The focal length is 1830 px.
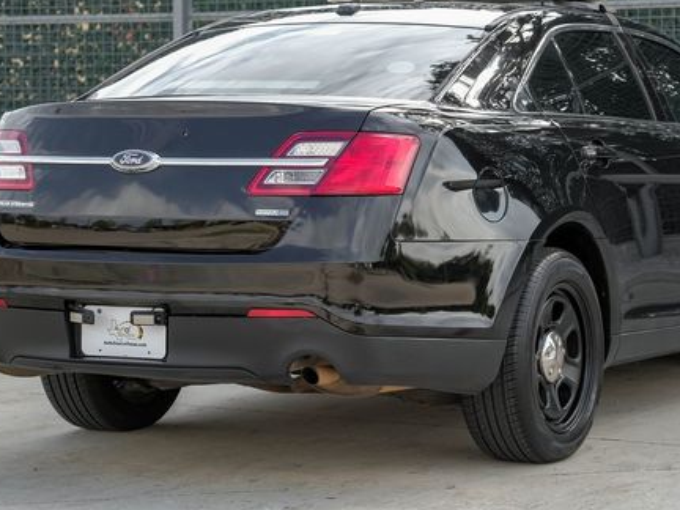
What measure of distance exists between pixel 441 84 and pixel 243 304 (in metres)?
1.13

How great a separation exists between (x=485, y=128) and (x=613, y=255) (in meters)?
0.90

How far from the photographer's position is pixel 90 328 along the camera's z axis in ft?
19.8

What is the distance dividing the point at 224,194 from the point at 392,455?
1.37 meters

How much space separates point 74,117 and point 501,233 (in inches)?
58.2

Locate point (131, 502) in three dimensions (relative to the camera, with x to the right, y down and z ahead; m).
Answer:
(-0.67, 0.79, 5.90)

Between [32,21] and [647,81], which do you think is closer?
[647,81]

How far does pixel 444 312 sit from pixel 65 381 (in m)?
1.80

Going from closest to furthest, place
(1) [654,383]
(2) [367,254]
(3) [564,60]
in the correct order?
1. (2) [367,254]
2. (3) [564,60]
3. (1) [654,383]

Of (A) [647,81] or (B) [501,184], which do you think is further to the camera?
(A) [647,81]

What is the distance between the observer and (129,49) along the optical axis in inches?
574

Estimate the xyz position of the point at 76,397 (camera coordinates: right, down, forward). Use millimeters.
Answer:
(-999, 540, 6992)

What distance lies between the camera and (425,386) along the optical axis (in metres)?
5.87

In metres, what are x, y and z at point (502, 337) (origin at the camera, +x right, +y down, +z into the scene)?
(0.53, 0.27, 5.98)

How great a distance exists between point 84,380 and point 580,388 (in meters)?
1.87

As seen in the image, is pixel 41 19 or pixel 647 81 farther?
pixel 41 19

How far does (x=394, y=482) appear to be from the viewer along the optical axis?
614 cm

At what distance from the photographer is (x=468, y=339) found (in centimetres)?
588

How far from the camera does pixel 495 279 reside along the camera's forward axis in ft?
19.6

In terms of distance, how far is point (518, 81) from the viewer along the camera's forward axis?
662 centimetres

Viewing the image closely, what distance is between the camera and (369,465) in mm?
6473

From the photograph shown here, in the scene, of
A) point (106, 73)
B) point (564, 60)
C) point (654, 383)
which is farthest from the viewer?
point (106, 73)

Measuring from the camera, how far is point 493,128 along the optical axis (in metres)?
6.19
